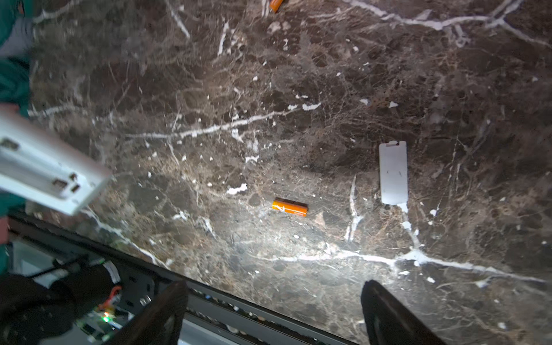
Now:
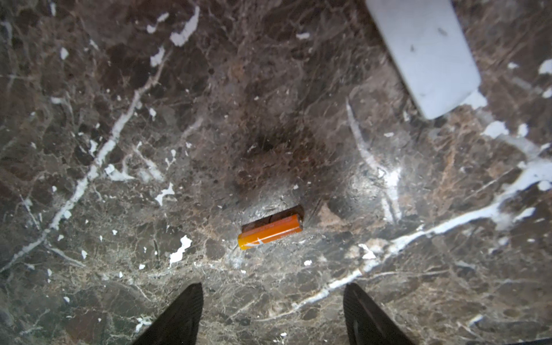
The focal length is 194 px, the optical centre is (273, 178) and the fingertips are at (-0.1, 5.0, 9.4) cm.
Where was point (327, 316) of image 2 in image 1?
[287, 274]
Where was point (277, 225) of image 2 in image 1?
[296, 207]
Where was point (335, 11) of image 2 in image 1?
[369, 140]
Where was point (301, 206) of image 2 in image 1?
[310, 206]
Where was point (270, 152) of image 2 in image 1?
[312, 173]
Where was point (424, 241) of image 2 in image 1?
[356, 259]
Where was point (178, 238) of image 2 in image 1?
[241, 182]
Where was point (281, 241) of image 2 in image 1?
[290, 217]
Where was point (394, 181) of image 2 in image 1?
[357, 221]
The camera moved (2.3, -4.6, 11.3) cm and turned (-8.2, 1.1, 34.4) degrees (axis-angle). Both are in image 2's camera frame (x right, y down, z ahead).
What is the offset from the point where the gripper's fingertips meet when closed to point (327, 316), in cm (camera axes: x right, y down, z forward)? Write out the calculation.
Same point in image 1: (287, 274)
Lens distortion: small
Without the rotation = (287, 274) rotated by (8.2, -1.1, -34.4) degrees = (324, 221)
Shift in y = 221 − 316 = -95 px
Pixels from centre = 221 − 178 = 43 px
Depth = (focal length × move down − pixels from centre × move ahead) ÷ shift = (194 × (-4.6) − 43 × 11.3) ÷ (-95) = (-892.4 − 485.9) ÷ (-95) = -1378.3 ÷ (-95) = 14.5 cm
Right of the camera ≈ 4.0 cm
Down from the camera ≈ 9.7 cm
Offset = (right, down, depth) − fingertips = (4.0, 9.7, 14.5) − (-0.1, 5.0, 9.4) = (4.1, 4.7, 5.1) cm
Is that point where the fingertips would close? no
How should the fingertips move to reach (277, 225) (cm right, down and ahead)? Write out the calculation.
Same point in image 1: (296, 207)
Lens distortion: small
Without the rotation = (296, 207) rotated by (8.2, -1.1, -34.4) degrees = (297, 164)
Shift in y = 164 − 225 = -61 px
Pixels from centre = 164 − 178 = -14 px
Depth = (focal length × move down − pixels from centre × move ahead) ÷ shift = (194 × (-4.6) − (-14) × 11.3) ÷ (-61) = (-892.4 − (-158.2)) ÷ (-61) = -734.2 ÷ (-61) = 12.0 cm
Right of the camera ≈ 0.2 cm
Down from the camera ≈ 2.7 cm
Offset = (right, down, depth) − fingertips = (0.2, 2.7, 12.0) − (-0.1, 5.0, 9.4) = (0.3, -2.3, 2.6) cm
Is that point where the fingertips would close? no
